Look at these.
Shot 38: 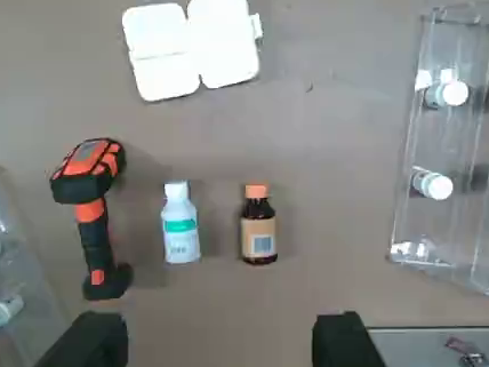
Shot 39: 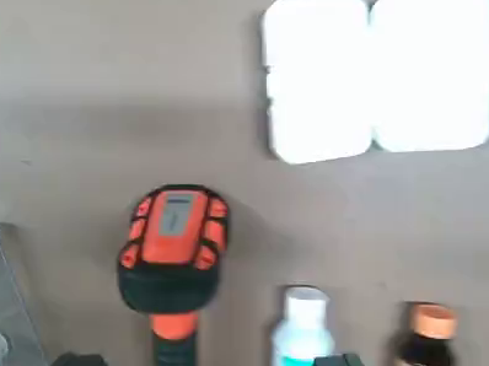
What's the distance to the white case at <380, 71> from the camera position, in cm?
33.1 centimetres.

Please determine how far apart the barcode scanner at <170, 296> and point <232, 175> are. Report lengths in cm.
11.6 centimetres.

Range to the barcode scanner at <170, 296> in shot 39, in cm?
28.3 centimetres.

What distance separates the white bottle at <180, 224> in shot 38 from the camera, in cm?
54.0 centimetres.

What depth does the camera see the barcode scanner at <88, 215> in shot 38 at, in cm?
50.8 centimetres.

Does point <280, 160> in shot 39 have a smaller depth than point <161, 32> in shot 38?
Yes.

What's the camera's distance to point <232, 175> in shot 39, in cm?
36.5 centimetres.

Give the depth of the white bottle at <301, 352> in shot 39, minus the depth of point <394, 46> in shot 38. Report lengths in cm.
-18.9 centimetres.

